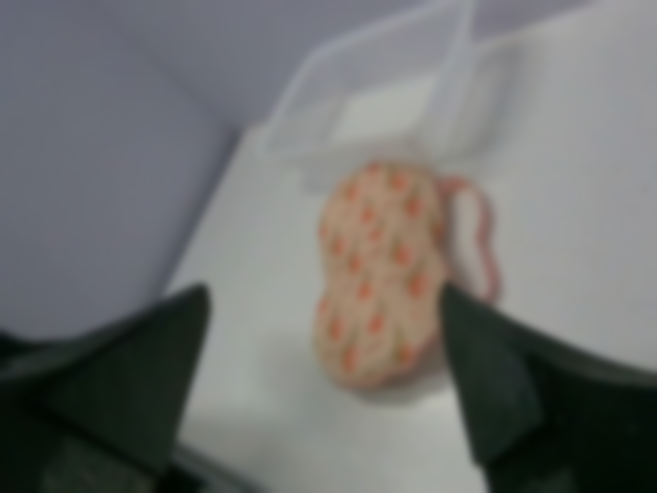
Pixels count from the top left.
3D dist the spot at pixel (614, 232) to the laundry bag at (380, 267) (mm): 231
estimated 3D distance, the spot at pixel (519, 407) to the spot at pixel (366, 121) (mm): 687
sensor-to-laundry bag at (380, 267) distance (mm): 460
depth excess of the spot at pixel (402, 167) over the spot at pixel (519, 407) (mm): 447
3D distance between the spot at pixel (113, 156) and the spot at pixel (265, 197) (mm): 346
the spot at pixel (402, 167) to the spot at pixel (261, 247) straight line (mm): 311
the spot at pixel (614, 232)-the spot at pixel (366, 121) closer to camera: spot at pixel (614, 232)
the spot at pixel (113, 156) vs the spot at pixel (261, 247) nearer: spot at pixel (261, 247)
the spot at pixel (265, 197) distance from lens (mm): 800
